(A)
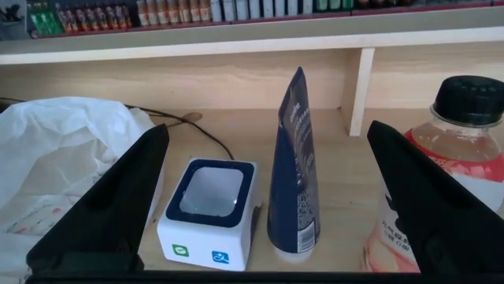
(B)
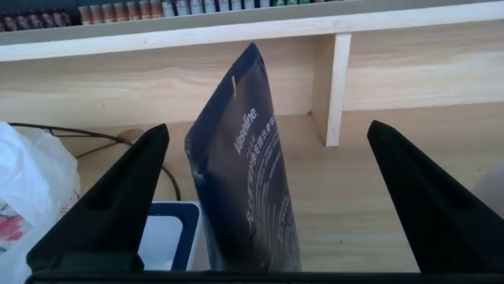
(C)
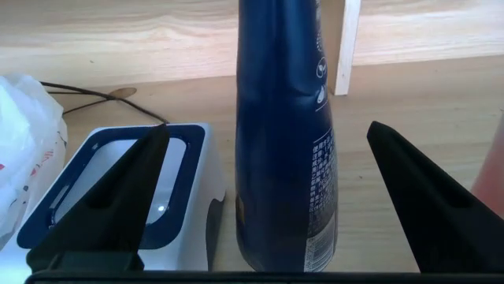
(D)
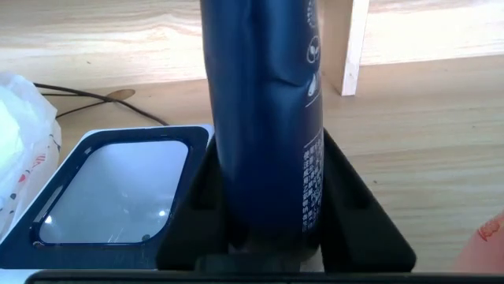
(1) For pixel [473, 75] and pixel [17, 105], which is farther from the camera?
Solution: Pixel [473, 75].
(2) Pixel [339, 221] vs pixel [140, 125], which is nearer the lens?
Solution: Pixel [339, 221].
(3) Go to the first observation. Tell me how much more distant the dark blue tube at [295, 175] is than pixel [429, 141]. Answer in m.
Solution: About 0.039 metres.
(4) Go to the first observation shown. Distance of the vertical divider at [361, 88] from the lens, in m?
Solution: About 0.414 metres.
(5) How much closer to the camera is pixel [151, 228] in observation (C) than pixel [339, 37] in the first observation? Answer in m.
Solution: 0.259 metres.
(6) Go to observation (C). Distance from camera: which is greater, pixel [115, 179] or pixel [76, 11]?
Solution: Pixel [76, 11].
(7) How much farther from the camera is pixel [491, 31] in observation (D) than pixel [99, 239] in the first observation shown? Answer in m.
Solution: 0.337 metres.
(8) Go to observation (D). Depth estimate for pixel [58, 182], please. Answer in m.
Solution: About 0.145 metres.
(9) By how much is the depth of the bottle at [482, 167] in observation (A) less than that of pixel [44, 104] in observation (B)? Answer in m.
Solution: 0.339 metres.
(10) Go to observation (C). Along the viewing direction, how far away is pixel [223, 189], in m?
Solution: About 0.214 metres.
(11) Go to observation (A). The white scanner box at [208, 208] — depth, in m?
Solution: About 0.285 metres.
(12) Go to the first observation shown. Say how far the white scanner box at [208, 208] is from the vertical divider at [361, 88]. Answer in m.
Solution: About 0.305 metres.
